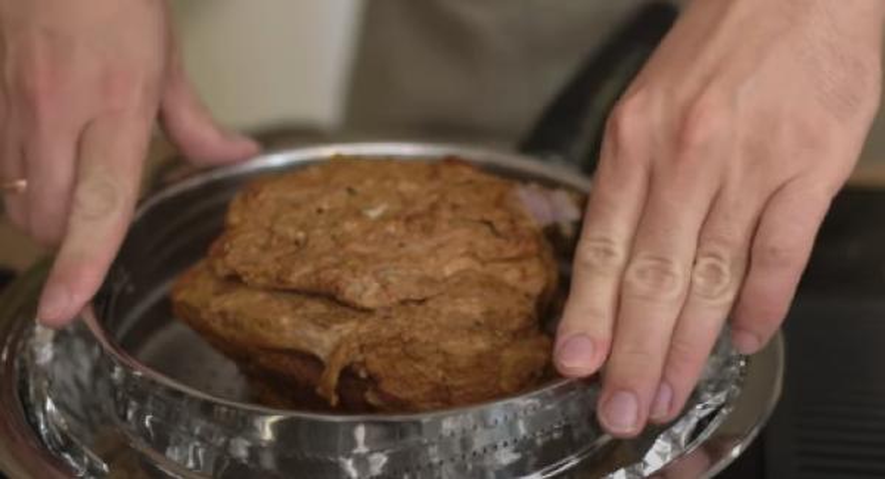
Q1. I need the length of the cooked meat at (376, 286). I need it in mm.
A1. 145

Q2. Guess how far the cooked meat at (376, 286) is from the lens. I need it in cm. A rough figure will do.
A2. 72

